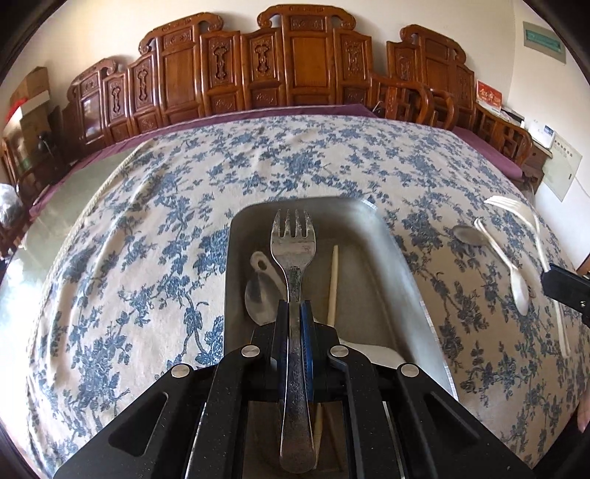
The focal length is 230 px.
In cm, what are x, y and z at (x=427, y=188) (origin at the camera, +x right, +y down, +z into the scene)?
(20.9, -9.8, 30.3)

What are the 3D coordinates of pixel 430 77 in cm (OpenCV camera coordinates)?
(82.7, -105.1, 88.2)

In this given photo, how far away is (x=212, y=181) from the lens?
0.32 metres

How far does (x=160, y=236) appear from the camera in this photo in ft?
0.80

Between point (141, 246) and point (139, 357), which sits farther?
point (141, 246)

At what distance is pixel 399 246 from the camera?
227 millimetres

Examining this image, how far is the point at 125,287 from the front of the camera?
194 mm

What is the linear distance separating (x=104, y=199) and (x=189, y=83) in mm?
1000

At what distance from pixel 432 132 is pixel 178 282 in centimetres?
72.8

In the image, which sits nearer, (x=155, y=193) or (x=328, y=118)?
(x=155, y=193)

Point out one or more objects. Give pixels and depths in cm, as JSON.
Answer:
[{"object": "metal spoon", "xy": [257, 299], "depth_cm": 18.0}, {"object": "blue-flowered cloth", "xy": [147, 240], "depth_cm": 24.0}, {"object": "open metal tray", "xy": [401, 258], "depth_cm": 14.6}, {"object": "white spoon", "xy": [261, 264], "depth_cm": 19.5}, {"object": "metal fork", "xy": [292, 243], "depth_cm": 15.6}]

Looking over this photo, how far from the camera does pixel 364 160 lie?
35.4 cm

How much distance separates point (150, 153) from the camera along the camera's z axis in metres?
0.41

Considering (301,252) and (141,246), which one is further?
(141,246)

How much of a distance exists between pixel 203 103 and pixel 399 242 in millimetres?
1227

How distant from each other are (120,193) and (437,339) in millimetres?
487

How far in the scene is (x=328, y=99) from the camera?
1.00 m

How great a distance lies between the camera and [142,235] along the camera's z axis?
0.807 feet
